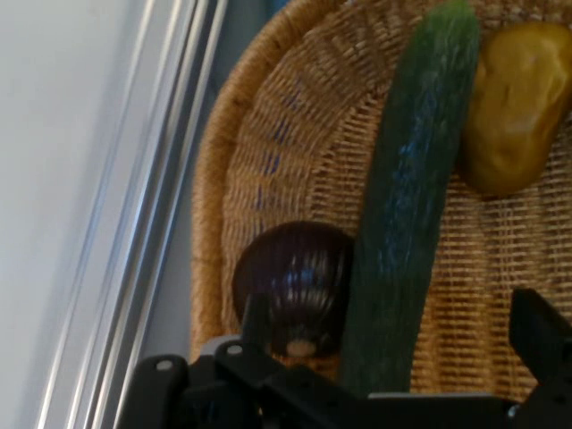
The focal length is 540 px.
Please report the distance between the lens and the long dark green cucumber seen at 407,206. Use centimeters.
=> approximately 25.8 centimeters
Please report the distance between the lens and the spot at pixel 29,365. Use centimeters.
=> approximately 46.8 centimeters
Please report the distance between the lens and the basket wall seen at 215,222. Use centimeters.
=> approximately 32.3 centimeters
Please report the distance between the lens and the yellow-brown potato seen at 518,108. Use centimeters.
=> approximately 27.4 centimeters
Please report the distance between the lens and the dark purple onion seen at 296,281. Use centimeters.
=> approximately 28.0 centimeters
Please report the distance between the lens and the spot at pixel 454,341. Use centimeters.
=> approximately 31.2 centimeters
